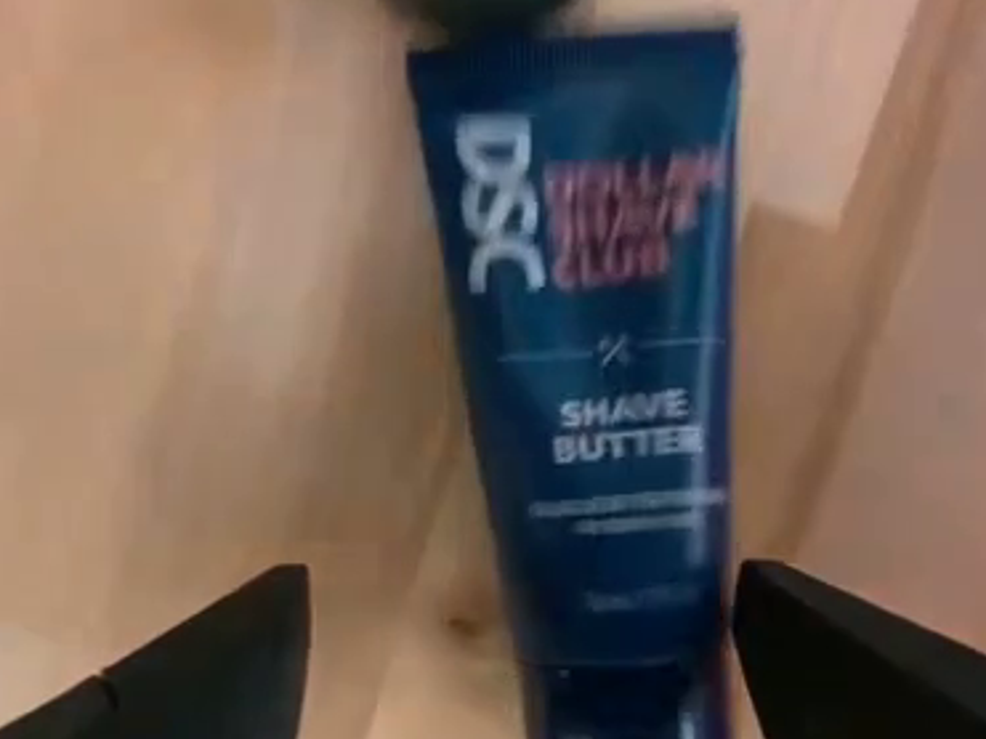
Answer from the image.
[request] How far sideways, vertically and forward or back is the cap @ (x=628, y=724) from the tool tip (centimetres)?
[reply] right: 0.9 centimeters, down: 0.9 centimeters, back: 0.9 centimeters
